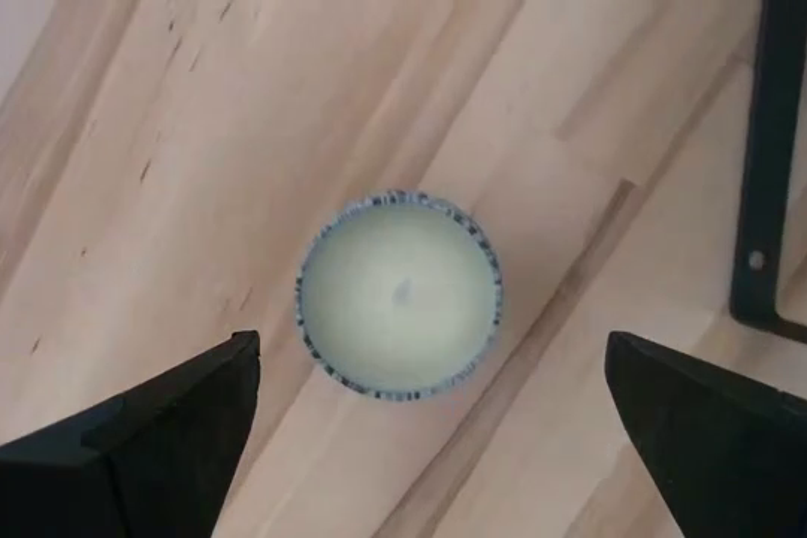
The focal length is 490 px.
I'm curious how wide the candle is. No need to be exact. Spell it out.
fifty-seven millimetres
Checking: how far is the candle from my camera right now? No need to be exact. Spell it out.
one hundred thirty-eight millimetres
